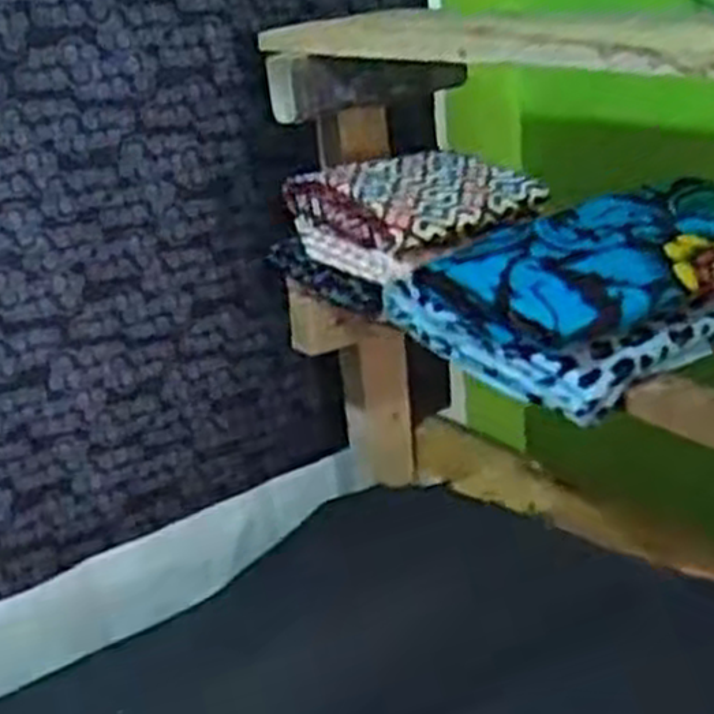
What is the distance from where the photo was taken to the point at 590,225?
31.42 inches

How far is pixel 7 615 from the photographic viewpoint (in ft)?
3.35

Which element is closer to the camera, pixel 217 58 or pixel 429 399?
pixel 217 58

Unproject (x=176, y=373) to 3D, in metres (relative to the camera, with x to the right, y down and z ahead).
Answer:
(-0.174, 0.016, 1.023)

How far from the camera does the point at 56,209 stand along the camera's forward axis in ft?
2.97

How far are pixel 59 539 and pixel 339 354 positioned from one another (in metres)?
0.33

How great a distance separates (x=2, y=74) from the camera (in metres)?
0.85

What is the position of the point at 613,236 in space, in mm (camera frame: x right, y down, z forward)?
(183, -86, 780)

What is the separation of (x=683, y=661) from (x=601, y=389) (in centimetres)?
23.6

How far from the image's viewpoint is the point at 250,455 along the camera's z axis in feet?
3.61

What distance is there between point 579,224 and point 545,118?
1.353 feet

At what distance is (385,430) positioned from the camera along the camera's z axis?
3.620 ft

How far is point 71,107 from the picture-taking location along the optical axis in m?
0.90

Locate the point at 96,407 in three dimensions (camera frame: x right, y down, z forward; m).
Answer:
(-0.240, 0.047, 0.974)

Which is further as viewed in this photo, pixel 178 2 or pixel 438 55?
pixel 178 2

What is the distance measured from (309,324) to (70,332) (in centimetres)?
21.2

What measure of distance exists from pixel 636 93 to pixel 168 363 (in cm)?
54.3

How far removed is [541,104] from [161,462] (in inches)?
21.96

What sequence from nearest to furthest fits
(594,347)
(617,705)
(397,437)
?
(594,347)
(617,705)
(397,437)

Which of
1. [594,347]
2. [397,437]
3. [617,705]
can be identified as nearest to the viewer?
[594,347]

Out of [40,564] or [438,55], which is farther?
[40,564]

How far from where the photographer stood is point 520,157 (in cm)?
121.9

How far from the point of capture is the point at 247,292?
1.05 m
